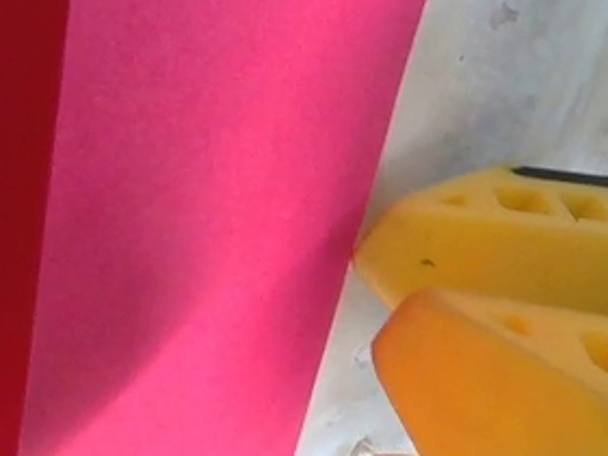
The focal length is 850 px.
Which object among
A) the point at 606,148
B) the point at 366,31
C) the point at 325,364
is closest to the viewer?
the point at 366,31

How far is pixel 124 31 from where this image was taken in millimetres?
72

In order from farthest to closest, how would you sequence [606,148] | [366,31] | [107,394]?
1. [606,148]
2. [366,31]
3. [107,394]

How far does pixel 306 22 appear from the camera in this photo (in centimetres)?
10.1

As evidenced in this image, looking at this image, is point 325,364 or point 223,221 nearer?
point 223,221

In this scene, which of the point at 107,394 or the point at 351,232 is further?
the point at 351,232

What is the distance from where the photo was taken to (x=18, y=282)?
78 mm

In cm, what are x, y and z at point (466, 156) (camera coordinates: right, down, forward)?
(3.5, -1.6, 19.4)

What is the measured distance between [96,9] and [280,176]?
0.161ft

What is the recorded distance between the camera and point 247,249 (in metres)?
0.114

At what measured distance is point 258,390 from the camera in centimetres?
14.1

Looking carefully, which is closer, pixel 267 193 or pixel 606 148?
pixel 267 193

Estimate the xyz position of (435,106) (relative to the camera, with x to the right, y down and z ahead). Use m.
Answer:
(0.025, -0.024, 0.170)

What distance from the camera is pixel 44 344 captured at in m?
0.082

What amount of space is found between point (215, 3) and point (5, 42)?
0.023 metres

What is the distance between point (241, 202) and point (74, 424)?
3.4 cm

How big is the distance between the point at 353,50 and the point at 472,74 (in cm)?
6.8

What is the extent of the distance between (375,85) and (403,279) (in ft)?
0.126

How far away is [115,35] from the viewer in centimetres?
7.1

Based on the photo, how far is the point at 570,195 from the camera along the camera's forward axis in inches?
6.18

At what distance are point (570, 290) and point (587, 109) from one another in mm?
116

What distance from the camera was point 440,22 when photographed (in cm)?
15.7

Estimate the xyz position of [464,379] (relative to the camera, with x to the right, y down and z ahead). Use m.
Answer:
(0.021, 0.020, 0.119)
